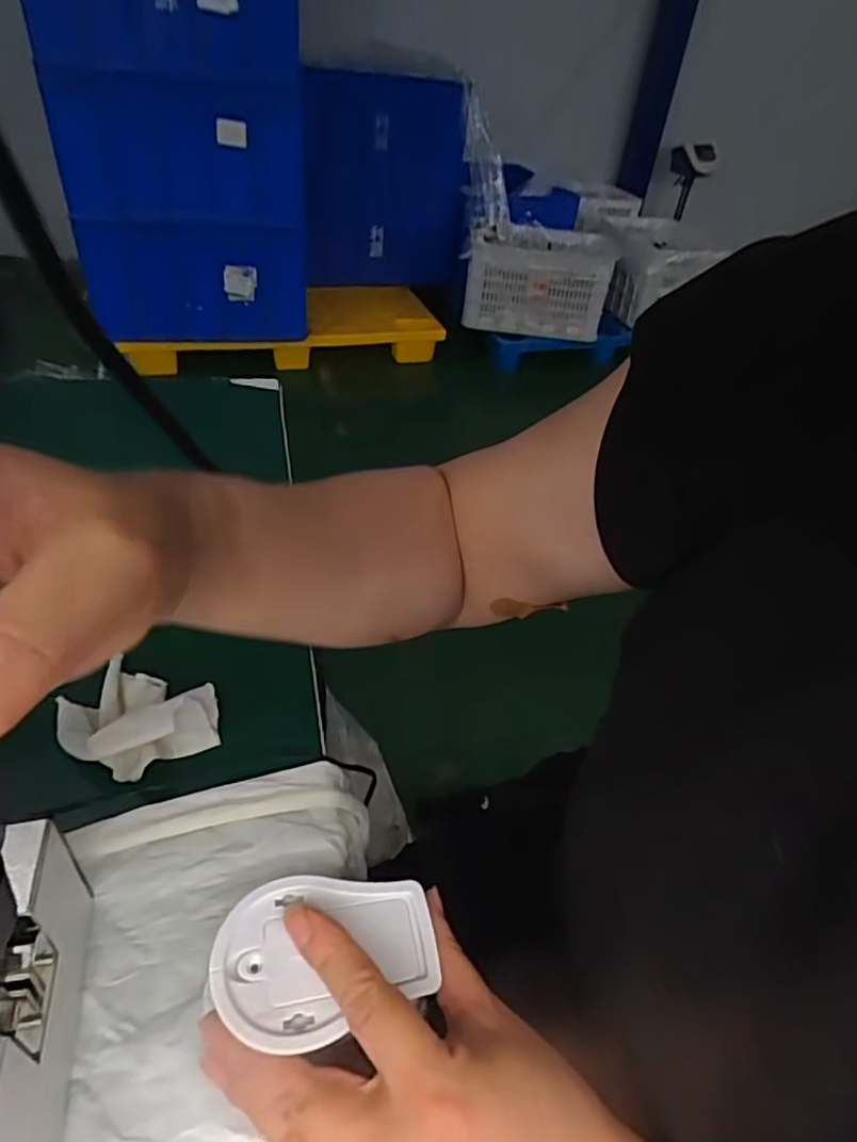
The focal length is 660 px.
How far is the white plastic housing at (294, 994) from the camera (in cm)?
26.8
